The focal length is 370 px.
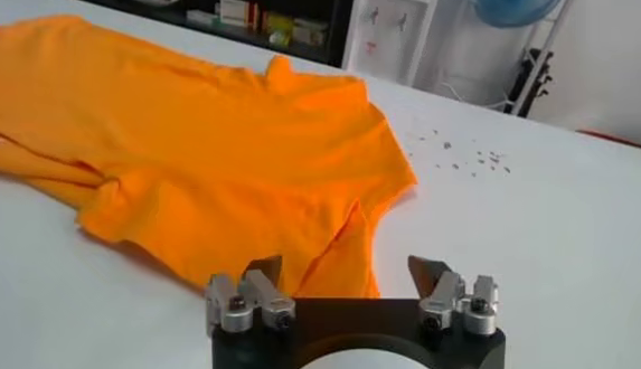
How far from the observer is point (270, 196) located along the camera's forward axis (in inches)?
12.00

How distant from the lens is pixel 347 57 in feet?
4.841

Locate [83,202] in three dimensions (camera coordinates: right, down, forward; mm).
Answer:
(-173, 13, 270)

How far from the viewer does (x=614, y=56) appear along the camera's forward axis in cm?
153.2

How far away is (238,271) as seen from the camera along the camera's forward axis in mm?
242

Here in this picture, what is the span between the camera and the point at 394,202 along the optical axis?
0.324 metres

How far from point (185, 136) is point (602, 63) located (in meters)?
1.888

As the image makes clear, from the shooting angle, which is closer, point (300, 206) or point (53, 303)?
point (53, 303)

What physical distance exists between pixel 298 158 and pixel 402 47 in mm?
1230

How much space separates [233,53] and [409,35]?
102.8 cm

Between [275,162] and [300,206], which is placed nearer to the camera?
[300,206]

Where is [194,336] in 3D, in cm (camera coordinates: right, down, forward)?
(-7.0, 8.4, 20.5)

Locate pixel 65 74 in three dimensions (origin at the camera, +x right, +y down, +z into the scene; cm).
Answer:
(-28.9, -12.5, 41.5)

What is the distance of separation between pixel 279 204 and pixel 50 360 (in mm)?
168

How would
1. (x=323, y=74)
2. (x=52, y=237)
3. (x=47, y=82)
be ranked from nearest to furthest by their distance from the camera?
(x=52, y=237) → (x=47, y=82) → (x=323, y=74)

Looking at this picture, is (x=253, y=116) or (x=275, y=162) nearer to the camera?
(x=275, y=162)

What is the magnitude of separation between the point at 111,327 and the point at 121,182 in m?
0.124

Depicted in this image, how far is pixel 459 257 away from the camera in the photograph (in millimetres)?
282

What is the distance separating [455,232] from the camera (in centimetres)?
30.5

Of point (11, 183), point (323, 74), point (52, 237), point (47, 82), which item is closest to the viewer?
point (52, 237)

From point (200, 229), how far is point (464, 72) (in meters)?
1.745

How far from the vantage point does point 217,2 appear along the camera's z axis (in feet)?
6.040

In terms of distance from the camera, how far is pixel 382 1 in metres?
1.321
